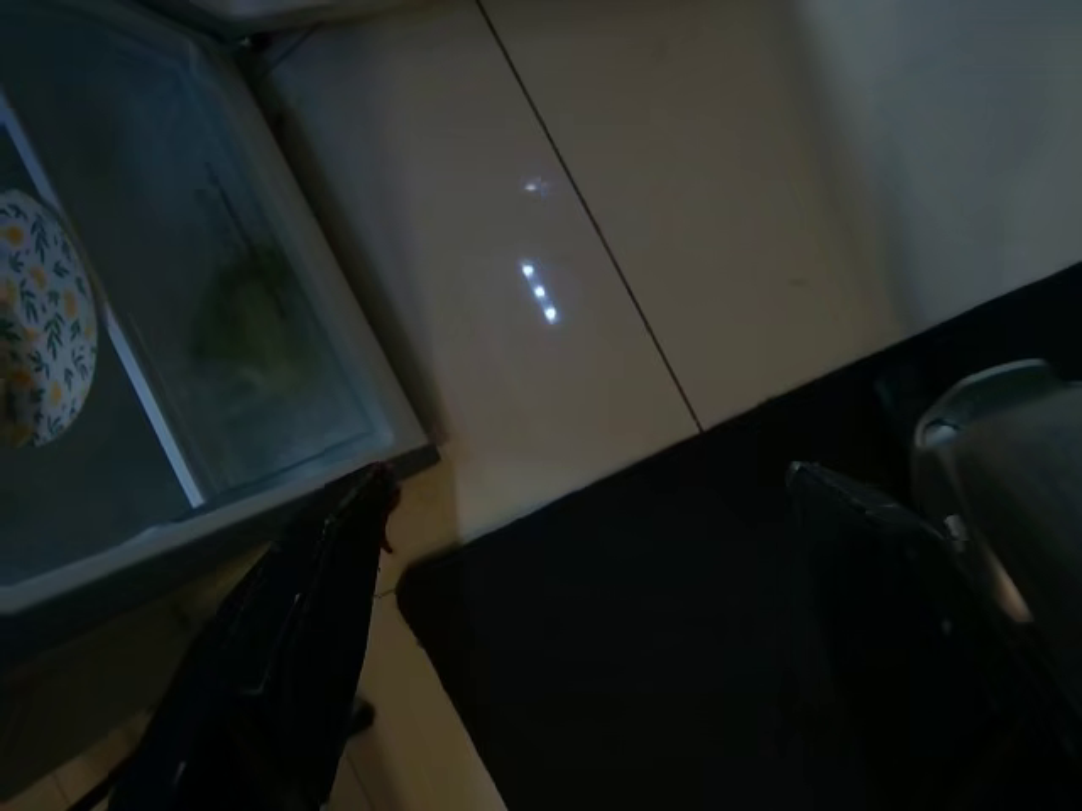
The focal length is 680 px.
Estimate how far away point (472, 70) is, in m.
0.678
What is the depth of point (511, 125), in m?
0.676
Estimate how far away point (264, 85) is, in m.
0.746
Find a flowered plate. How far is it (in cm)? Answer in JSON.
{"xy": [46, 296], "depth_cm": 47.2}
